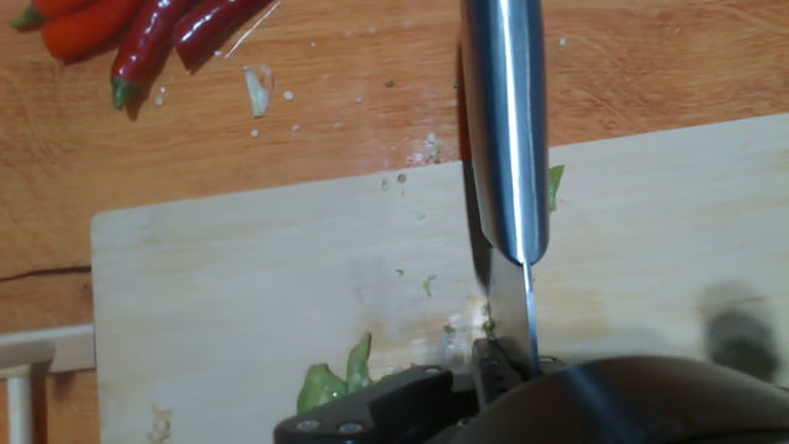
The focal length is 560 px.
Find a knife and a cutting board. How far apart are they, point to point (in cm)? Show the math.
Knife: pixel (502, 22), depth ≈ 15.8 cm
Cutting board: pixel (248, 279), depth ≈ 23.7 cm
Difference across the image ≈ 12.3 cm
Depth difference = 23.7 − 15.8 = 7.9 cm
Straight-line distance = √(difference across the image² + depth difference²) = √(12.3² + 7.9²) = 14.6 cm
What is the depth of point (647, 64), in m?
0.258
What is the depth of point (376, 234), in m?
0.237
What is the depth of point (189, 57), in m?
0.264
